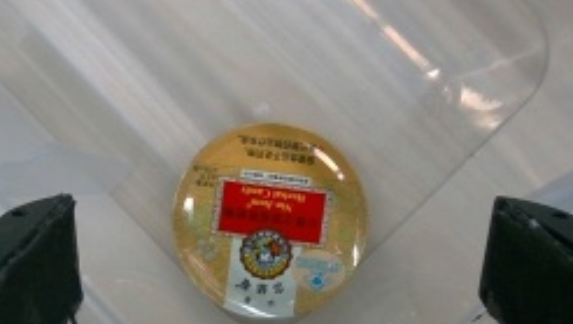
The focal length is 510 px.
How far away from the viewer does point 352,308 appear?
0.201 meters

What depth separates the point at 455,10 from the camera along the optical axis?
21.6 centimetres

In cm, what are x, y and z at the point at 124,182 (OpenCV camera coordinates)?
(-6.5, 0.8, 19.7)

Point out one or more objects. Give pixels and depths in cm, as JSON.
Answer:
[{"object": "round gold tin", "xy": [271, 220], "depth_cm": 17.4}]

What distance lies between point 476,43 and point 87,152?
16.3 cm

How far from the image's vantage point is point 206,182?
0.174m

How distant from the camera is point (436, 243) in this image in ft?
0.678

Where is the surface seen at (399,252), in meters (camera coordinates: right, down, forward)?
(0.044, 0.036, 0.205)

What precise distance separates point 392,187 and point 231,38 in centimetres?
8.8

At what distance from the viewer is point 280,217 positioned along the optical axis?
17.5 cm

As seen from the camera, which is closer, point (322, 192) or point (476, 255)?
point (322, 192)

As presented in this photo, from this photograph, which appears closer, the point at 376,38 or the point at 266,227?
the point at 266,227

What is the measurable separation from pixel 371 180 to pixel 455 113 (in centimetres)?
4.4

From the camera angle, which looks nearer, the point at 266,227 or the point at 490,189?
the point at 266,227

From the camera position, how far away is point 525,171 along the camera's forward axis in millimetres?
213

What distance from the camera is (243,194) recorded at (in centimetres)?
17.4

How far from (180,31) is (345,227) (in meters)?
0.102

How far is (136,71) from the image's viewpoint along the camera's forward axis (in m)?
0.201
